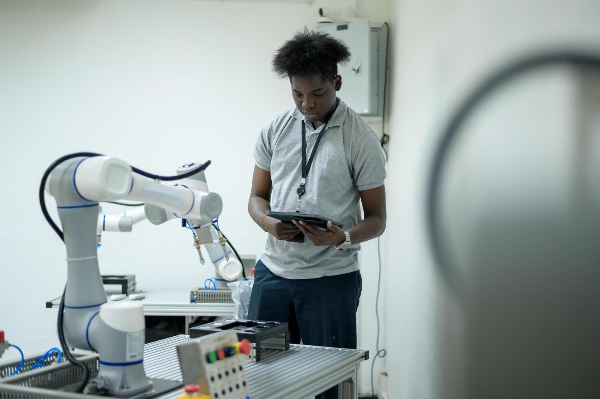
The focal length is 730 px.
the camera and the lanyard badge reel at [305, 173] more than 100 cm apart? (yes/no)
Yes

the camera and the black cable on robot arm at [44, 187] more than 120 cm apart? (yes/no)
Yes

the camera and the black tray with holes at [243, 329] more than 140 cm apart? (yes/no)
Yes

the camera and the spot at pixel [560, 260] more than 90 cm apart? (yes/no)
Yes

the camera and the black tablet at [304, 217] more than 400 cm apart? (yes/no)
No

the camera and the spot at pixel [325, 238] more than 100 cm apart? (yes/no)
Yes

